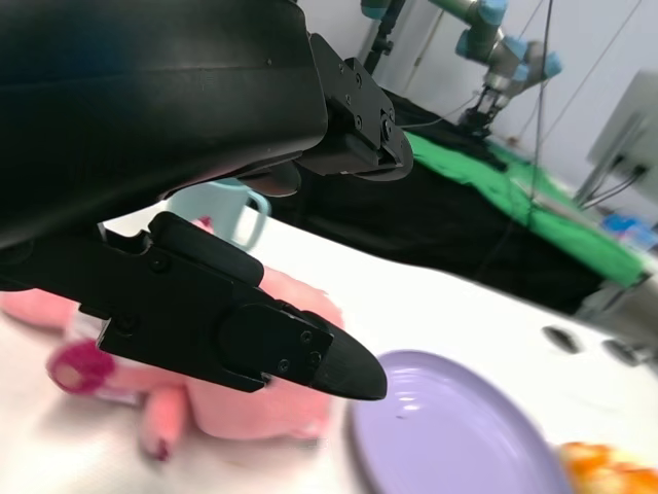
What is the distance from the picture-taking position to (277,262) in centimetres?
48.7

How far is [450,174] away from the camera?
2.932ft

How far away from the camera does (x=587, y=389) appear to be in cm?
54.7

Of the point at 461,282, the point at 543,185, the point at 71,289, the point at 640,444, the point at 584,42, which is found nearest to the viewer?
the point at 71,289

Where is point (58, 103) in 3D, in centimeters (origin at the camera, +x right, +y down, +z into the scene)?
(-3.8, -2.0, 5.5)

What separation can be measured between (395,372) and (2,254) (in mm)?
372

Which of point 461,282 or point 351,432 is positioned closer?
point 351,432

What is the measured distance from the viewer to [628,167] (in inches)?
54.35

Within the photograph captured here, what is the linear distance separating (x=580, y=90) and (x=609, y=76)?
0.132 m

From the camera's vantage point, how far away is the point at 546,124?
1.981 m

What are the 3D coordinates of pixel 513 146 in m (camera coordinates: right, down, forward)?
(0.780, -0.439, 1.769)

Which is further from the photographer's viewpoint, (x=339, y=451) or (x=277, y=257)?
(x=277, y=257)

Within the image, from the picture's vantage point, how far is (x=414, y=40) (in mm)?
1805

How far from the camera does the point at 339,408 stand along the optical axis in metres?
0.344

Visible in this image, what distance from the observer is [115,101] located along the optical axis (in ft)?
0.192

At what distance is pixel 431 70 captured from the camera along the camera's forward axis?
72.93 inches

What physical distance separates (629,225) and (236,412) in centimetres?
143.4

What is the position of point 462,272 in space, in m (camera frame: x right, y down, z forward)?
(0.303, 0.060, 0.969)

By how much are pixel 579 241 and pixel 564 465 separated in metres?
0.689

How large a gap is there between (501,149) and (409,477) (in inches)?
55.65

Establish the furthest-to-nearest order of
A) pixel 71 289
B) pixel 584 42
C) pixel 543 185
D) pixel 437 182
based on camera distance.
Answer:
pixel 584 42 > pixel 543 185 > pixel 437 182 > pixel 71 289

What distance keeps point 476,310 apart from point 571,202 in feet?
3.130

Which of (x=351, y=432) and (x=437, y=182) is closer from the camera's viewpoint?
(x=351, y=432)
